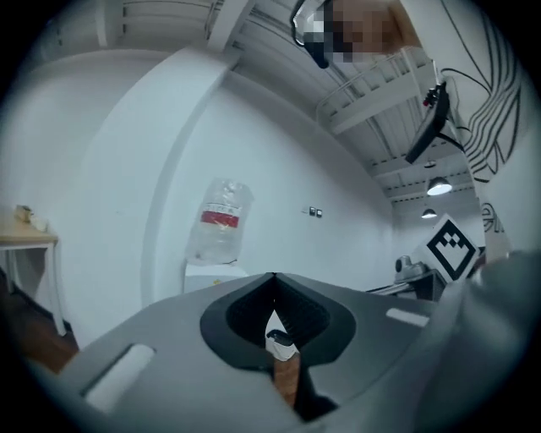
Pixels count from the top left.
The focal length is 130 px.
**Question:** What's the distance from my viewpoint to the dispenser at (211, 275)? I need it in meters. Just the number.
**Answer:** 0.484

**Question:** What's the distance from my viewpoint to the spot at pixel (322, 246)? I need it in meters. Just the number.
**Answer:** 1.356

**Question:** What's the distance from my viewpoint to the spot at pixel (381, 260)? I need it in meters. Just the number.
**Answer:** 2.452

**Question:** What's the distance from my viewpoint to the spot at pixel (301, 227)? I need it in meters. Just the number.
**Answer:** 1.223

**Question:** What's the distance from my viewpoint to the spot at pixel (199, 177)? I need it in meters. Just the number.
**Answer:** 0.771

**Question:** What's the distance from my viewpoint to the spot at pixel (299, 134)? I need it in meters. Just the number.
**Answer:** 1.387

